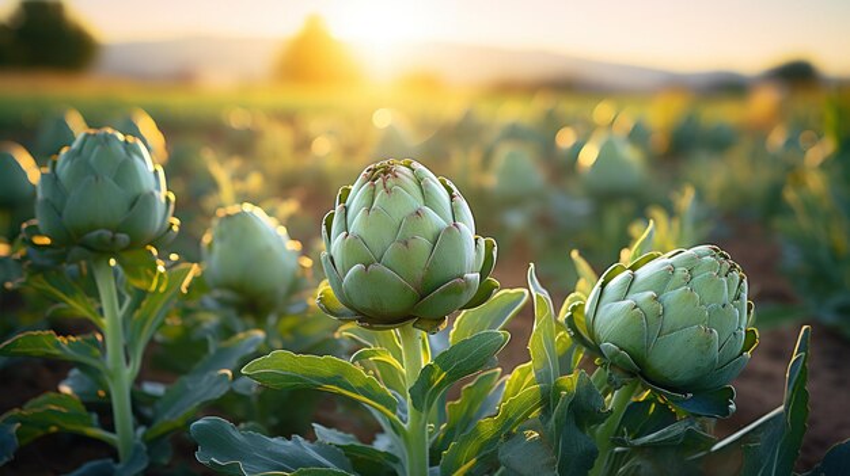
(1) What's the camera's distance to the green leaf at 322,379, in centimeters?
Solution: 70.1 centimeters
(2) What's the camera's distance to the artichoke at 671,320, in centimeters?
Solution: 67.8 centimeters
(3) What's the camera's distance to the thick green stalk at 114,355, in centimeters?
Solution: 85.7 centimeters
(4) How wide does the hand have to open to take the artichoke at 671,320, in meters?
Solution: 0.109 meters
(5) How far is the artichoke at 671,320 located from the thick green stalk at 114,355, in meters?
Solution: 0.412 meters
